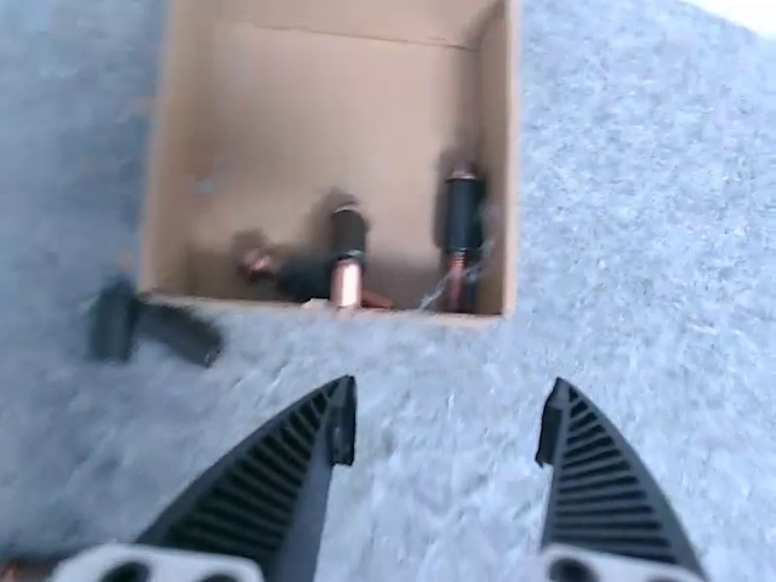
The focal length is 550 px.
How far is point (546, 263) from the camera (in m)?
0.28
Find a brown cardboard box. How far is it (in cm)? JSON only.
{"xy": [292, 100], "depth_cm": 28.2}
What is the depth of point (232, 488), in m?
0.09
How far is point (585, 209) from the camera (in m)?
0.29
